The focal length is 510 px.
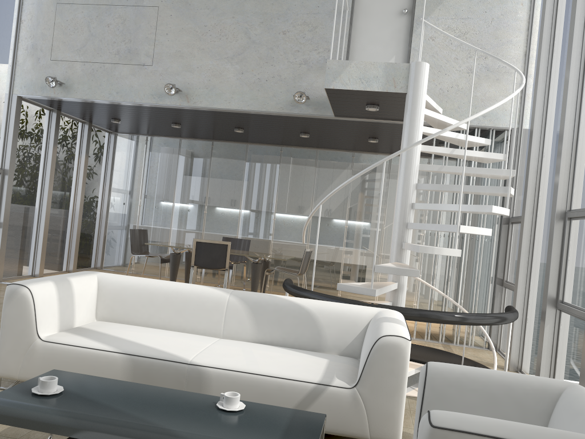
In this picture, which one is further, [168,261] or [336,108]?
[168,261]

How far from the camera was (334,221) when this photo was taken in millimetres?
9187

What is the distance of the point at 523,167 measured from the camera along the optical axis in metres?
5.88

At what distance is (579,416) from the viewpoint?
1.85 m

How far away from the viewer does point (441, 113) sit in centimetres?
596

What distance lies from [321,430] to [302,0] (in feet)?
19.0

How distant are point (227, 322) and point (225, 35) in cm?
442

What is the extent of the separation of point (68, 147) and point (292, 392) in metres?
7.28

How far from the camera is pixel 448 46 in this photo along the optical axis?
6.27 metres

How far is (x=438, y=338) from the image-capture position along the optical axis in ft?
20.7

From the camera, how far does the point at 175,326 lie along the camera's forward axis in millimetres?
3796

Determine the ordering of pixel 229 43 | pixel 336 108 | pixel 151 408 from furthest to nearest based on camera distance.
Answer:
1. pixel 229 43
2. pixel 336 108
3. pixel 151 408

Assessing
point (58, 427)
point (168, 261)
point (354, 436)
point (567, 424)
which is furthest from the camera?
point (168, 261)

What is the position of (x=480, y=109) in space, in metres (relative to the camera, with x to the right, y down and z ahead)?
(2.30, -1.34, 6.19)

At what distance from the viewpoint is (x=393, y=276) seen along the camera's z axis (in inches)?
198

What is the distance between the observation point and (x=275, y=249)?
30.6ft

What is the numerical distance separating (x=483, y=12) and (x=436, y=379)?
541 cm

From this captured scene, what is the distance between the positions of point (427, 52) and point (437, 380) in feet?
16.6

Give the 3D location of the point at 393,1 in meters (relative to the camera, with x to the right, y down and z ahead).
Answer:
(1.29, -2.78, 6.46)

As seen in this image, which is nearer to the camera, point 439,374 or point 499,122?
point 439,374

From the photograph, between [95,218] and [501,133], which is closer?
[501,133]

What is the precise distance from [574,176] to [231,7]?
4.72 meters

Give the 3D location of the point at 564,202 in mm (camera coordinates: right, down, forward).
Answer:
(2306, -143, 4302)
